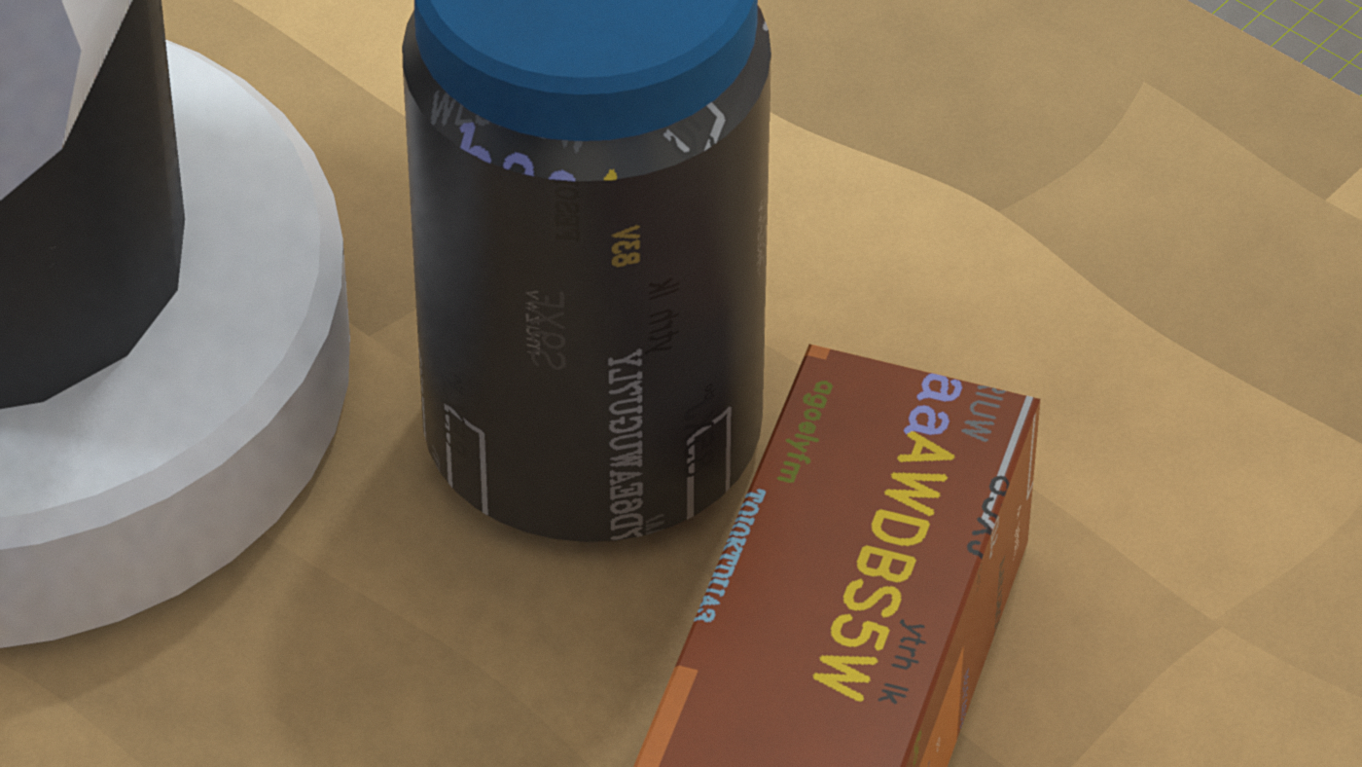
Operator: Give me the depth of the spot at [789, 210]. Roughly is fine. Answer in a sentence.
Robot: In this image, the depth of the spot at [789, 210] is roughly 933 mm.
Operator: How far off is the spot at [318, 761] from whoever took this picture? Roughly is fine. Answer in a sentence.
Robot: Seen from the camera, the spot at [318, 761] lies at a depth of 840 mm.
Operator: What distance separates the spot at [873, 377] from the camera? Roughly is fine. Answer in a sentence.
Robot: The photo places the spot at [873, 377] at a depth of 847 mm.
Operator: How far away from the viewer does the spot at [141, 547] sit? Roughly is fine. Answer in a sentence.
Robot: The distance between the camera and the spot at [141, 547] comes out to 846 mm.
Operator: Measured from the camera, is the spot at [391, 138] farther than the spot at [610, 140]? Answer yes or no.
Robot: yes
